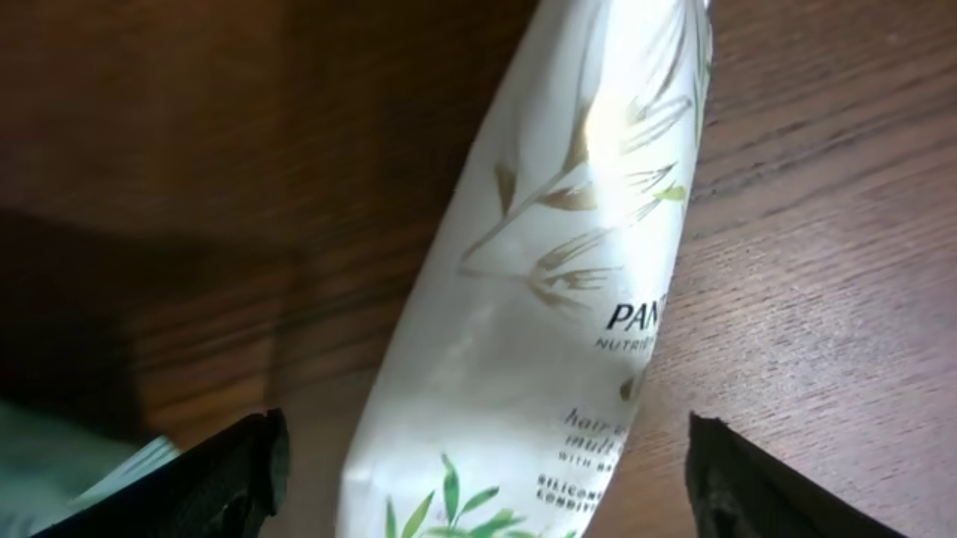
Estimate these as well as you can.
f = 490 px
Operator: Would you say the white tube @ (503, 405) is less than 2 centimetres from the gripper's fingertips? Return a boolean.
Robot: True
